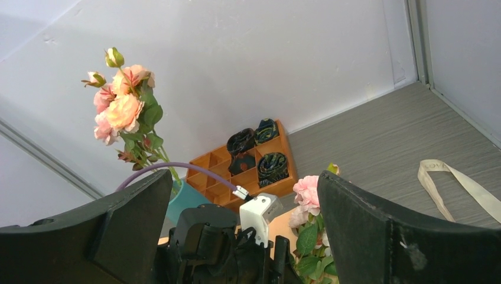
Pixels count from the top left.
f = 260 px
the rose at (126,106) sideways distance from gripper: 7.7in to the left.
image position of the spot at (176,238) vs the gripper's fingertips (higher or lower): Lower.
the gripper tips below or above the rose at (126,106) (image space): Below.
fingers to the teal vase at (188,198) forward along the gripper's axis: 6.2in.
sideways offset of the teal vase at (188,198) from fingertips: 4.4in to the left.
